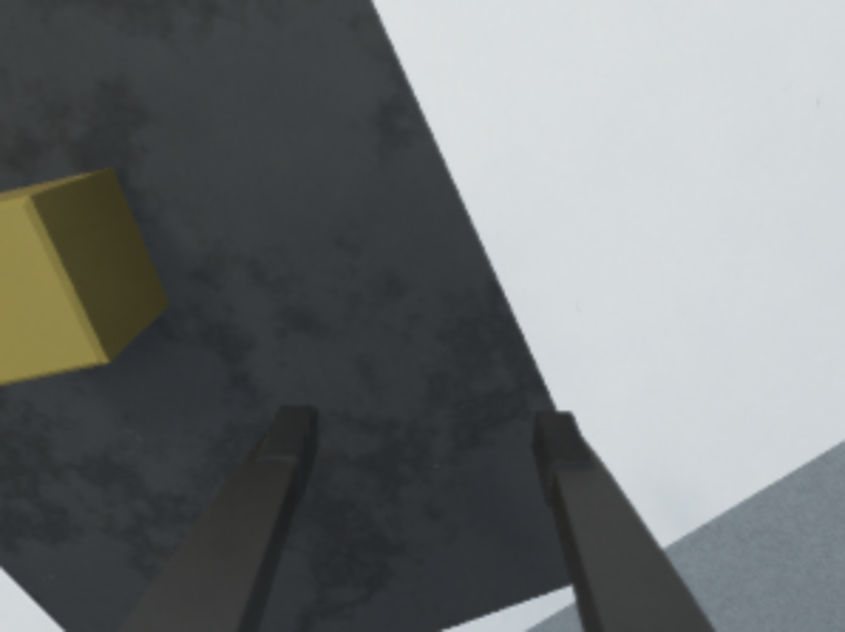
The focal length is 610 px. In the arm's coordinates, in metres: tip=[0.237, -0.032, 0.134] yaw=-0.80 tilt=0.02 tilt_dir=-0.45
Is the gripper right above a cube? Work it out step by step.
Cube: at (21, 281)
Spot straight below the gripper: (424, 322)
Offset right in the picture ≈ -0.094 m
Offset up in the picture ≈ 0.026 m
Picture right, in the arm's axes = (cos(yaw), sin(yaw)) = (cos(-0.80), sin(-0.80)) = (0.697, -0.717)
Picture up, in the arm's axes = (-sin(yaw), cos(yaw)) = (0.717, 0.697)
Move = offset right · picture right + offset up · picture up = -0.094 · (0.697, -0.717) + 0.026 · (0.717, 0.697) = (-0.047, 0.086) m
New position = tip + move = (0.237, -0.032) + (-0.047, 0.086) = (0.190, 0.054) m
Length of the move = √((-0.047)² + 0.086²) = 0.098 m
Lined up (within 0.02 m)? 0.098 ≥ 0.02, so no
